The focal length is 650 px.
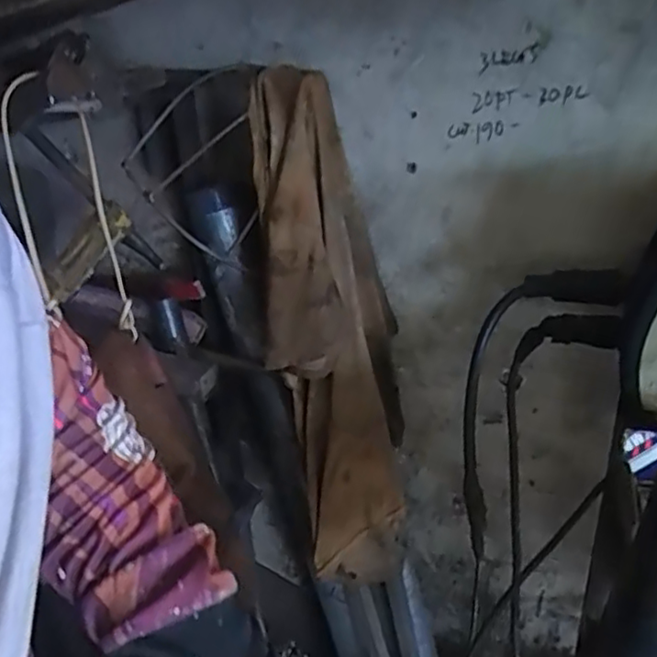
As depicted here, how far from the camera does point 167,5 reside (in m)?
0.881

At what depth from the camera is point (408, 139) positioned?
83.0 centimetres

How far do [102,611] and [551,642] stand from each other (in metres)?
0.990

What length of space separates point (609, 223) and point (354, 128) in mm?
355

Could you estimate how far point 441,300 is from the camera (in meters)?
0.920

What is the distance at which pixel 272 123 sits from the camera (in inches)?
27.14

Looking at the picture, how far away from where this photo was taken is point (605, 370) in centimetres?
80.5

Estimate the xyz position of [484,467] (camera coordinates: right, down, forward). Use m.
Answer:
(0.246, 0.218, 1.015)

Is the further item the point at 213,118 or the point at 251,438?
the point at 251,438

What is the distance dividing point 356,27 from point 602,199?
0.379 m

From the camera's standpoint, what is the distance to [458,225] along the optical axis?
886 millimetres

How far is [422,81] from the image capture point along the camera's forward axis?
29.67 inches

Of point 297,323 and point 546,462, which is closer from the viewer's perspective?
point 297,323

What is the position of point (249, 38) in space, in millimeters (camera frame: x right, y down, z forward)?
(-104, -379, 844)

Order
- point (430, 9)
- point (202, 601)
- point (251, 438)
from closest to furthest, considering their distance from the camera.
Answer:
point (202, 601)
point (430, 9)
point (251, 438)

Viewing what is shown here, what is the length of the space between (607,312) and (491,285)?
17.7 cm

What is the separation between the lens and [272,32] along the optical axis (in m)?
0.816

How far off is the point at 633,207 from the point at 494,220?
17.2 centimetres

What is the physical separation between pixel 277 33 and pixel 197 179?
0.768 feet

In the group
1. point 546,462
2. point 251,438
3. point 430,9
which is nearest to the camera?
point 430,9

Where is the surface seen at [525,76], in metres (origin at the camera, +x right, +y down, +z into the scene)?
(0.221, -0.282, 0.725)

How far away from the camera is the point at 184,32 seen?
2.911 feet
